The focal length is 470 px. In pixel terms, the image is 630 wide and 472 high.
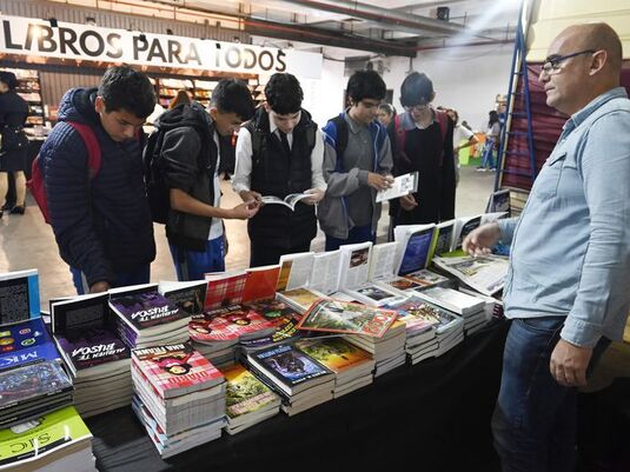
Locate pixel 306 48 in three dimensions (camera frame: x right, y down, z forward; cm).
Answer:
(-29, -640, 1612)

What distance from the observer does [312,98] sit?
10.1 metres

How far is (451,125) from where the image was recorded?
3.20 metres

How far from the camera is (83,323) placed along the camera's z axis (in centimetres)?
133

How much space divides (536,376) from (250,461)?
86 cm

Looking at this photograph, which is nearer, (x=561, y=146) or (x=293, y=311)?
(x=561, y=146)

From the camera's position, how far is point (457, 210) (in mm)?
7379

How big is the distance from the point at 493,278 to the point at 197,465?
1.53 m

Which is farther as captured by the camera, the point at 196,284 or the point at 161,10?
the point at 161,10

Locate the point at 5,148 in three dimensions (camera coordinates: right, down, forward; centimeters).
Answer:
(-381, -107, 573)

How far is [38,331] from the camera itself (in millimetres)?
1303

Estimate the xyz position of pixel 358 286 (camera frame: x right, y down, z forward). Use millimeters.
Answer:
(179, 209, 1947)

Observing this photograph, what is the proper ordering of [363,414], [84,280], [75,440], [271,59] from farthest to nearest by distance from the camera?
[271,59] → [84,280] → [363,414] → [75,440]

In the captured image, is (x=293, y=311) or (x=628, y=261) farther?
(x=293, y=311)

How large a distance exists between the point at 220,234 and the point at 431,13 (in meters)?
10.4

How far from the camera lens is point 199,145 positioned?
1.91m

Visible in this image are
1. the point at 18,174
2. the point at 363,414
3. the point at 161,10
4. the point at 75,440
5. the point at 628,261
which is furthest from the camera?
the point at 161,10

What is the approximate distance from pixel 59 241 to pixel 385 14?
8839 millimetres

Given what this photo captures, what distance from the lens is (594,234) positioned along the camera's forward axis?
1.15m

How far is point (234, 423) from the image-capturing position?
118 centimetres

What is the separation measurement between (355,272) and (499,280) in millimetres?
690

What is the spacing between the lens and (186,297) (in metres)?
1.45

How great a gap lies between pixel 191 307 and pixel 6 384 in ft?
1.76
